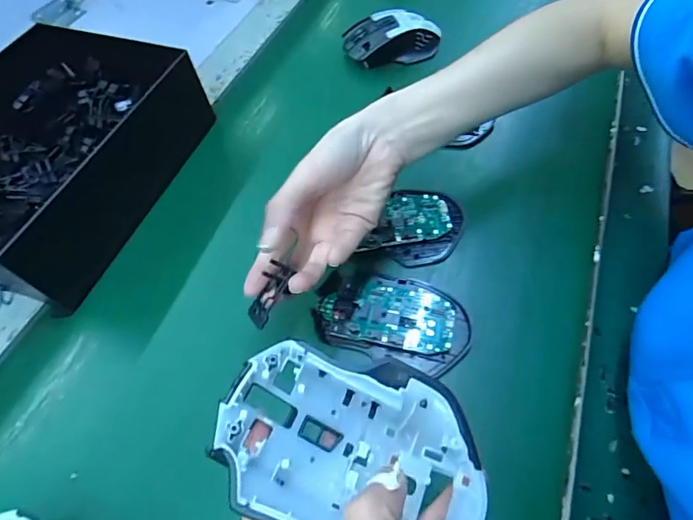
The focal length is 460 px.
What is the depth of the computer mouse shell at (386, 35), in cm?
52.3
